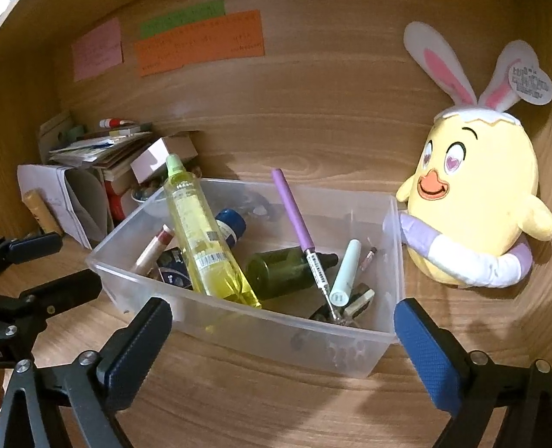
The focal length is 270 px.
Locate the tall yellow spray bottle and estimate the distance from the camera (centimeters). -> x=203, y=242, 23.0 cm
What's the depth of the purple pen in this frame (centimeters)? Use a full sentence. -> Seen from the camera, the purple pen lies at a depth of 24.7 cm.
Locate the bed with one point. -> This photo doesn't show any bed.
